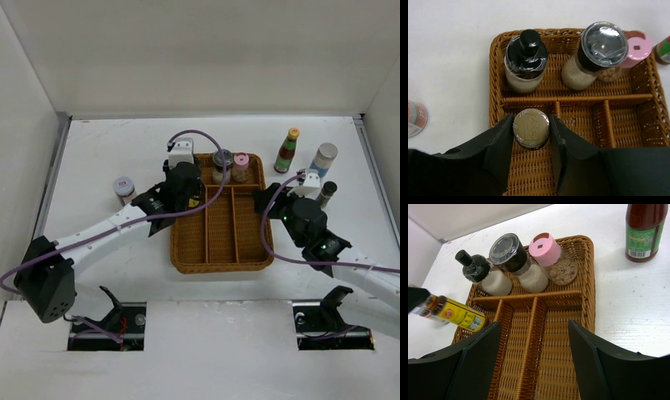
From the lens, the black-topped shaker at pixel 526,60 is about 226mm away.
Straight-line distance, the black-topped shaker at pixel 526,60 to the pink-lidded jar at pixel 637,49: 163mm.
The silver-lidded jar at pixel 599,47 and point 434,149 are 309mm apart.
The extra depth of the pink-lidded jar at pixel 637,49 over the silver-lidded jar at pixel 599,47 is 33mm.
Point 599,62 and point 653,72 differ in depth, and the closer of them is point 599,62.
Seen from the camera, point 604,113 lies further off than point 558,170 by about 198mm.
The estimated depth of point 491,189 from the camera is 76mm.
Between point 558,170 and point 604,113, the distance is 222mm.
